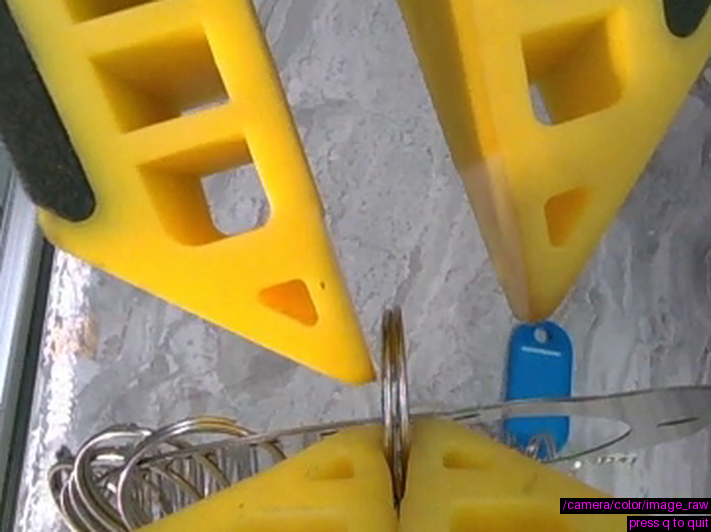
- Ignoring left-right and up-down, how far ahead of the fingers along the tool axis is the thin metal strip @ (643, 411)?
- approximately 0.132 metres
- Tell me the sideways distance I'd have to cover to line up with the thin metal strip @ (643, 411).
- right 0.086 metres
